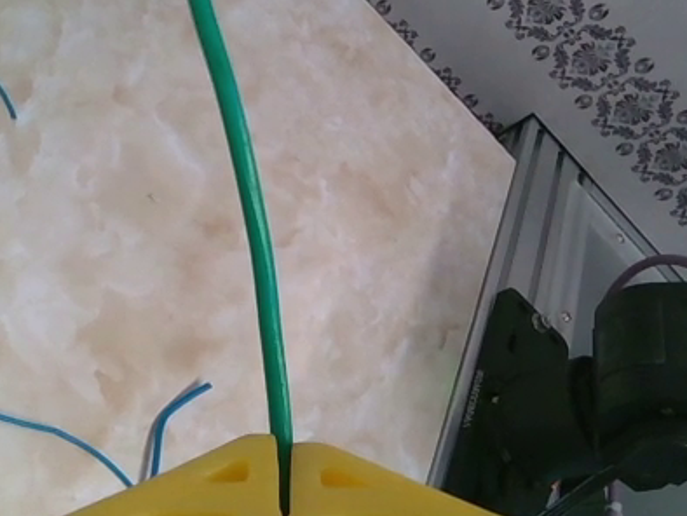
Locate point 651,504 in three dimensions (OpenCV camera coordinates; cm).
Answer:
(21.7, 17.4, 51.3)

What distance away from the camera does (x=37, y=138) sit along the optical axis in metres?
0.299

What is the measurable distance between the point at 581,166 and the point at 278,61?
0.349 m

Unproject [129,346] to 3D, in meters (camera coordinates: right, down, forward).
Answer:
(-0.093, 0.038, 0.293)

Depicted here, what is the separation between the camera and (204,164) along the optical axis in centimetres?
35.8

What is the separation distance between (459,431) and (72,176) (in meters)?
0.258

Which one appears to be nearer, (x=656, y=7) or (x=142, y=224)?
(x=142, y=224)

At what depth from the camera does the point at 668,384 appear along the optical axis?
32.1 centimetres

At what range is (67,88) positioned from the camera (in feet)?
1.045

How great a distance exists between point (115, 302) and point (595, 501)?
334 mm

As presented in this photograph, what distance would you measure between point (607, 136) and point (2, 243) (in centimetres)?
52.7

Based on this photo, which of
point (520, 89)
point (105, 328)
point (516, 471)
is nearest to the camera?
point (105, 328)

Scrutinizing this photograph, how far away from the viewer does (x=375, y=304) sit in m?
0.404

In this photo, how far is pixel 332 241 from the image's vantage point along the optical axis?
0.401 m

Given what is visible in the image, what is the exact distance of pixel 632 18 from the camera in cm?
55.2

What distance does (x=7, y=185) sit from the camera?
281 millimetres

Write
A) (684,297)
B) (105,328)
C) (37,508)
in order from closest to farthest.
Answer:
(37,508) → (105,328) → (684,297)

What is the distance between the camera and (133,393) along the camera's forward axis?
28.6cm

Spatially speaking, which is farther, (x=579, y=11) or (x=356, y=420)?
(x=579, y=11)

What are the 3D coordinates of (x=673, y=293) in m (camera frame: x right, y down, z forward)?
(0.160, 0.017, 0.348)

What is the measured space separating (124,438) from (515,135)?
1.536 feet

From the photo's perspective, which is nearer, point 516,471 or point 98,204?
point 98,204
